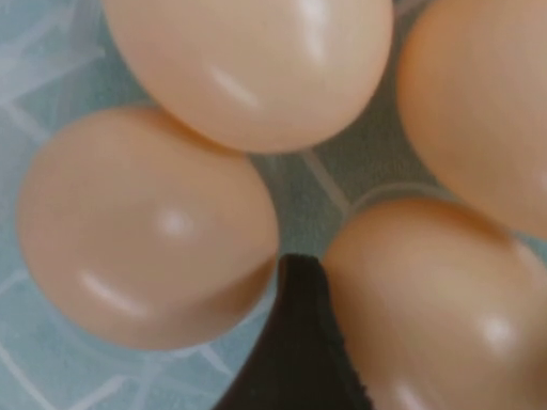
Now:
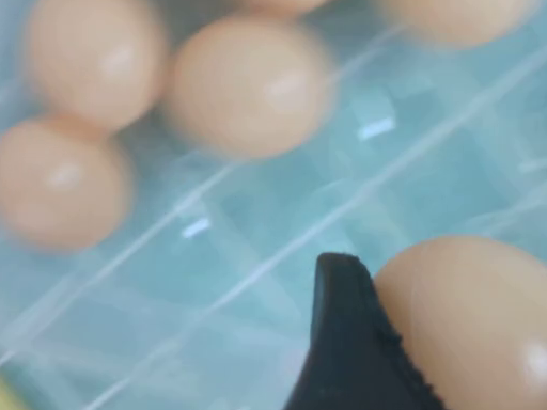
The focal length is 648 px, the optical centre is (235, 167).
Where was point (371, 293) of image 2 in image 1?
on the gripper
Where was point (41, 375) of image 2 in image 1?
out of view
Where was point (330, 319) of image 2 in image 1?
on the gripper
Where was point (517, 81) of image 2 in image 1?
out of view
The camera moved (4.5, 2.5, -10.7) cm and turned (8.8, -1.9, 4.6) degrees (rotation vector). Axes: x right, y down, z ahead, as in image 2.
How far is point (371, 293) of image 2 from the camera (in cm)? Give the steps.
Same point in image 1: it moves with the camera, so can't triangulate
Depth by eye ~ 9.7 cm
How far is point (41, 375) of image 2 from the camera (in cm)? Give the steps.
Same point in image 1: out of view, so can't triangulate
Depth by eye ~ 27.8 cm
